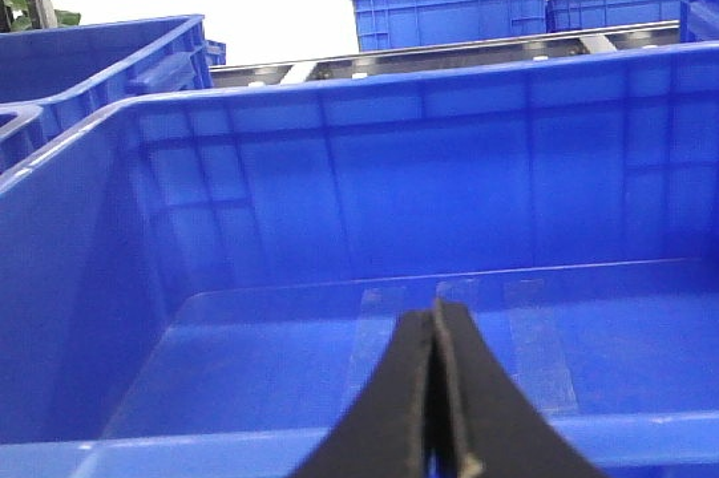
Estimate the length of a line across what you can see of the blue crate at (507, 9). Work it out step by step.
True span: about 42.7 cm
Edge pixels: (356, 25), (544, 5)
Apparent span = sqrt((544 - 356)^2 + (25 - 5)^2) = 189 px
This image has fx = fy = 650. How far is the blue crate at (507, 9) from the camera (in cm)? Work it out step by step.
Distance from the camera = focal length * true span / apparent span = 650 * 42.7 / 189 = 146.9 cm
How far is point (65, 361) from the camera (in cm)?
35.8
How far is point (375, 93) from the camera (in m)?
0.44
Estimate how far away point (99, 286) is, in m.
0.40
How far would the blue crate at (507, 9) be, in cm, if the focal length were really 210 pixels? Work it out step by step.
Distance from the camera = focal length * true span / apparent span = 210 * 42.7 / 189 = 47.4 cm
